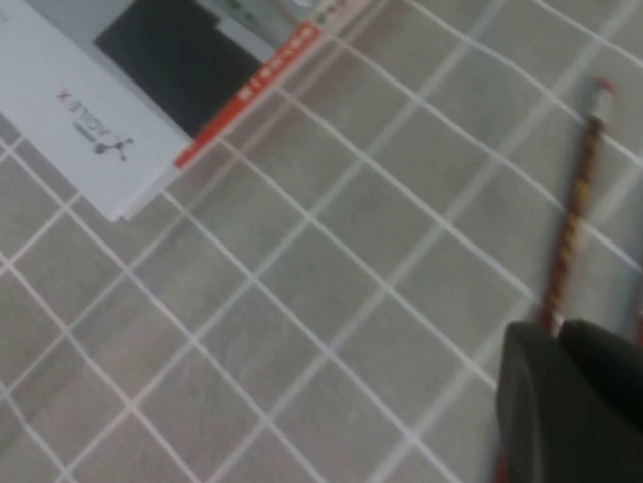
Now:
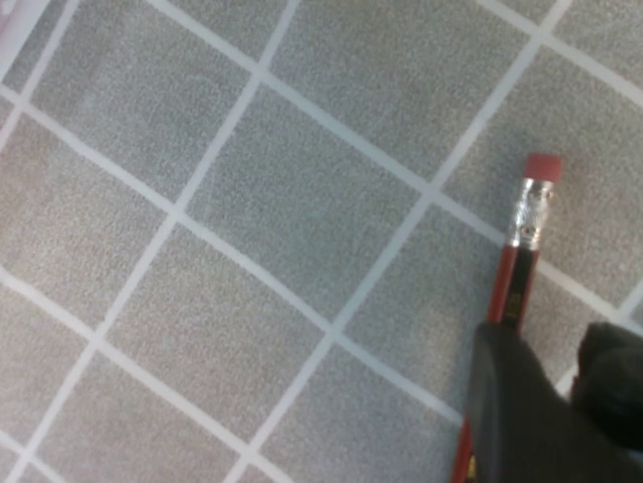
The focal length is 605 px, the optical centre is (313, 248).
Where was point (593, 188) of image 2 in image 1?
[635, 109]
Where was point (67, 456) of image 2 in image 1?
[335, 220]
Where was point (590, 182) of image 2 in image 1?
[633, 106]
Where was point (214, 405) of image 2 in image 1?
[428, 197]
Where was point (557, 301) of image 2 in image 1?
[617, 157]
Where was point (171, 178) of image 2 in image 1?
[423, 86]
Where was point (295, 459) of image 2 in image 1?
[471, 228]
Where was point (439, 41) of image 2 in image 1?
[566, 43]
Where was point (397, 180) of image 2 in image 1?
[541, 97]
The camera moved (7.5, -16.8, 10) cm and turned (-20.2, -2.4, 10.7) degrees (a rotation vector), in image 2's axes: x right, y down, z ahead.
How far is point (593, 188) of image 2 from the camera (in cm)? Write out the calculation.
Match in image 1: (635, 109)
Lens distortion: small
Without the rotation = (635, 109) rotated by (20.2, 2.4, -10.7) degrees = (672, -232)
Parallax in y = -232 − 188 = -420 px
Pixels from centre = -232 − 248 = -480 px
Depth = (focal length × move down − pixels from centre × move ahead) / parallax = (605 × (-16.8) − (-480) × 10) / (-420) = (-10164 − (-4800)) / (-420) = -5364 / (-420) = 12.8 cm
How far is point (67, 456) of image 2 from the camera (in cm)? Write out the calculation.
Match in image 1: (335, 220)
Lens distortion: small
Without the rotation = (335, 220) rotated by (20.2, 2.4, -10.7) degrees = (336, -13)
Parallax in y = -13 − 456 = -469 px
Pixels from centre = -13 − 248 = -261 px
Depth = (focal length × move down − pixels from centre × move ahead) / parallax = (605 × (-16.8) − (-261) × 10) / (-469) = (-10164 − (-2610)) / (-469) = -7554 / (-469) = 16.1 cm
